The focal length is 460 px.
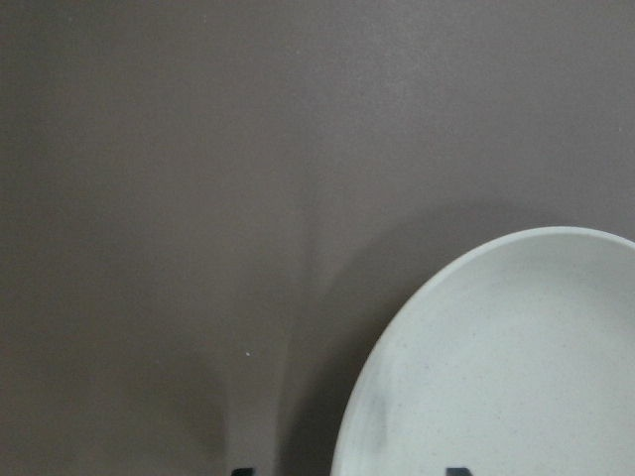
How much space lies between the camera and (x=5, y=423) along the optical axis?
0.488 ft

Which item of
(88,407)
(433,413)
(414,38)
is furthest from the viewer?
(414,38)

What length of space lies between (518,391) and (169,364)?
0.467ft

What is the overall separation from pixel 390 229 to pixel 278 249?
0.158 ft

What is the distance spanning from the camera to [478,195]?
0.206 meters

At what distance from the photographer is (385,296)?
0.189m

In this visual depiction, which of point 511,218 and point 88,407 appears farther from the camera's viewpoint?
point 511,218

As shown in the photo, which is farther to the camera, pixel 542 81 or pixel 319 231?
pixel 542 81

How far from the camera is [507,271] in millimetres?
188

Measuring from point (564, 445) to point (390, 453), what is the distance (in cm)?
8.2

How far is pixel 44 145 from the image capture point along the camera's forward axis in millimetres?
161

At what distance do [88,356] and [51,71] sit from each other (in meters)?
0.102

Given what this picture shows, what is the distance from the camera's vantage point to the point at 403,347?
17.3 centimetres

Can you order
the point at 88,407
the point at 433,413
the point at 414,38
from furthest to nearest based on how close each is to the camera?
the point at 414,38, the point at 433,413, the point at 88,407

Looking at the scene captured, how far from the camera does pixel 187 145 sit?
0.572 feet

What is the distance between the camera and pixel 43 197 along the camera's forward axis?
159 millimetres

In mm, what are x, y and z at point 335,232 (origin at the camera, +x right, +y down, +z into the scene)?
(7, -3, 186)

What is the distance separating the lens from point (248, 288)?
0.572 ft

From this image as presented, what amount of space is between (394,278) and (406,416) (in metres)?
0.054

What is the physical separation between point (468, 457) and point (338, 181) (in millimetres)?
123

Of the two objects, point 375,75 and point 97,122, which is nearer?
point 97,122

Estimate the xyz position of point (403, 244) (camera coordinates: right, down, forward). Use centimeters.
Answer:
(3.6, 0.2, 19.3)

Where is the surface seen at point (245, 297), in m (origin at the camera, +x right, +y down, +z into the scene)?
(-0.027, 0.021, 0.174)
